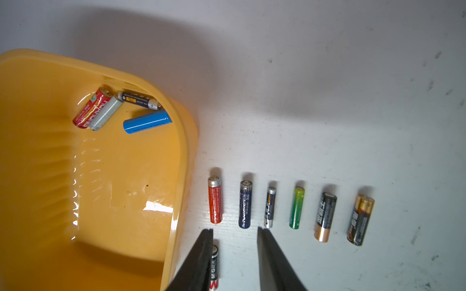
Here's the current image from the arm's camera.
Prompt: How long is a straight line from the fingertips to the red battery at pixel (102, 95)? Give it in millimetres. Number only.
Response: 176

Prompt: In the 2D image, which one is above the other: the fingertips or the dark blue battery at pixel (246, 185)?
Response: the dark blue battery at pixel (246, 185)

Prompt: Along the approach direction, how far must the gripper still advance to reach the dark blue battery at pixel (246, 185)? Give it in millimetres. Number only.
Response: 72

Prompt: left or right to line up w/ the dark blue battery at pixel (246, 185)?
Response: right

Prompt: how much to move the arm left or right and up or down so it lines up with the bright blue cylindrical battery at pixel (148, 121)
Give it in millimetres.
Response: left 86; up 34

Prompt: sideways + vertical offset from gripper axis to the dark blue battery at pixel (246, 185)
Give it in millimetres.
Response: right 14; down 24

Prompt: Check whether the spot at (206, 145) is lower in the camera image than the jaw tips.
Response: no

